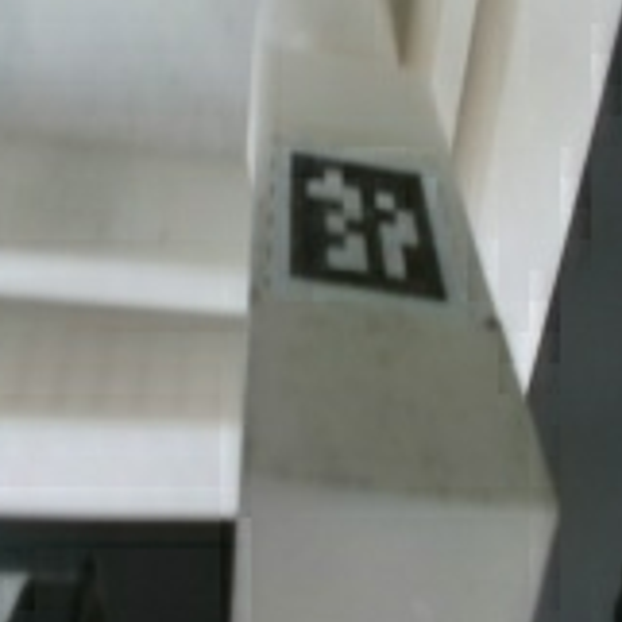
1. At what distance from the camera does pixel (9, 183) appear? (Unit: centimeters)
14.7 centimeters from the camera.
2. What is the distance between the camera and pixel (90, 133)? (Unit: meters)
The depth is 0.154 meters.
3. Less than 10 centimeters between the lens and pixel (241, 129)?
no
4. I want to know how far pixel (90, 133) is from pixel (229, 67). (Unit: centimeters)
Just about 3.7 centimeters.
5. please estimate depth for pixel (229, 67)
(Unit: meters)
0.149 meters.
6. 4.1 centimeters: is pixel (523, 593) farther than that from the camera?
yes
